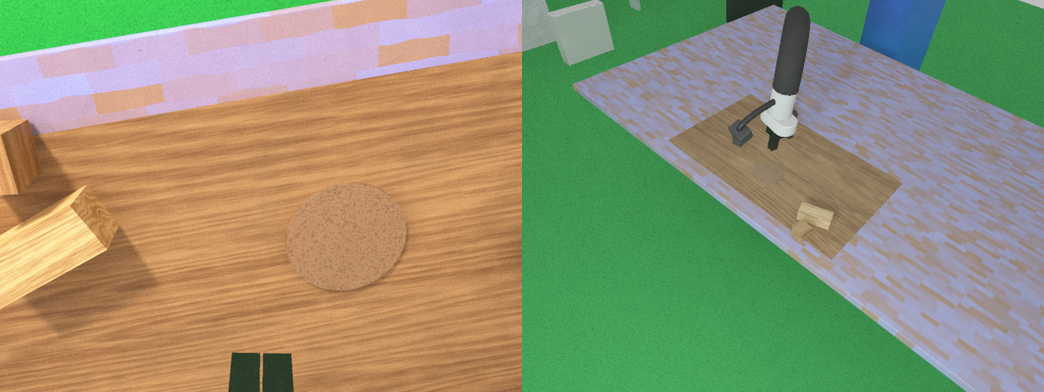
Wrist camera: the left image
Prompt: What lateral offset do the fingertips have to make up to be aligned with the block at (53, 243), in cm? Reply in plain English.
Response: Roughly 13.8 cm left.

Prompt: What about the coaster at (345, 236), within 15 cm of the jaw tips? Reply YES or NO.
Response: NO.

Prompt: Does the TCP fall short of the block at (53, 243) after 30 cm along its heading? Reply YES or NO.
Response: NO.

